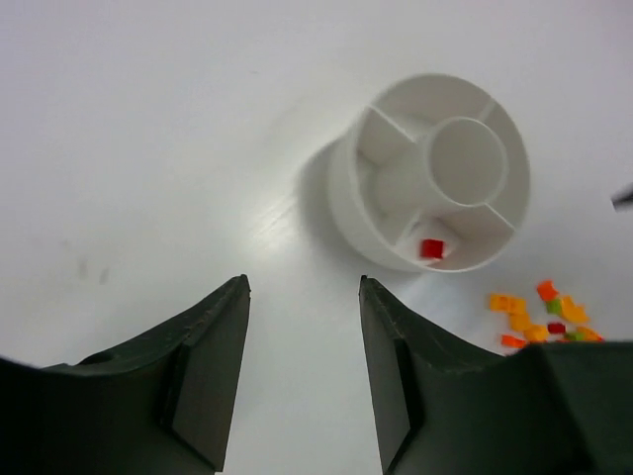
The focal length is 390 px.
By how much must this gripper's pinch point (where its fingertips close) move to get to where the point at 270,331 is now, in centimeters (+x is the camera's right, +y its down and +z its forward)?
(-3.6, 6.1, 18.4)

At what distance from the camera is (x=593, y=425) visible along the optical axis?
0.030m

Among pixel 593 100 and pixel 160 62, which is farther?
pixel 593 100

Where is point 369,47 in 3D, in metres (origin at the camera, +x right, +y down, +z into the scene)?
(0.048, -0.186, 0.378)

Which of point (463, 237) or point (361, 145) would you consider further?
point (463, 237)

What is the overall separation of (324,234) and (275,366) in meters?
0.123

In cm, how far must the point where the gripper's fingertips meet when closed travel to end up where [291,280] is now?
19.4

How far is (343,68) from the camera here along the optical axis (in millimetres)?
370

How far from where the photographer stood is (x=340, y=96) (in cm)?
36.7

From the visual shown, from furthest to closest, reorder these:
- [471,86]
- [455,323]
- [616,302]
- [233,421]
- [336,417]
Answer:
[616,302] → [455,323] → [336,417] → [233,421] → [471,86]

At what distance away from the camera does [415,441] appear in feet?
0.221

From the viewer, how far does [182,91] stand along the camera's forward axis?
0.332 metres

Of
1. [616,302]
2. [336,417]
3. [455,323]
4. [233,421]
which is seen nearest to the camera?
[233,421]

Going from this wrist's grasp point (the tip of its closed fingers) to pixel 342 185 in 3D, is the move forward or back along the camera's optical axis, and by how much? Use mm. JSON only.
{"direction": "forward", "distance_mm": 133}

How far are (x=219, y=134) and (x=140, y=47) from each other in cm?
9.7

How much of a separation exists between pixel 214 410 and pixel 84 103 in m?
0.309

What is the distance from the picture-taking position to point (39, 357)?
11.43 inches

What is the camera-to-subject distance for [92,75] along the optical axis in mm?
315

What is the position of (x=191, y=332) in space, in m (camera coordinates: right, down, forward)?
(-0.030, 0.022, 0.091)

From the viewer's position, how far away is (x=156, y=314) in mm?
313

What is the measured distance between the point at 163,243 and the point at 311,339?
0.490 feet

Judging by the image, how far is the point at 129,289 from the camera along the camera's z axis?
309mm

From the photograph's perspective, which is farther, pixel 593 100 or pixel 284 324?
pixel 593 100

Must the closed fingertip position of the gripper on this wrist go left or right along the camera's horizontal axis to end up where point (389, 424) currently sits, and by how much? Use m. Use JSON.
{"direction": "right", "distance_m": 0.023}

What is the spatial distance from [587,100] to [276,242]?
0.393 meters

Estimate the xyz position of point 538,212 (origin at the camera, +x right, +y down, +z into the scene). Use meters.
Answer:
(0.233, -0.027, 0.411)

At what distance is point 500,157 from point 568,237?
21.6 cm
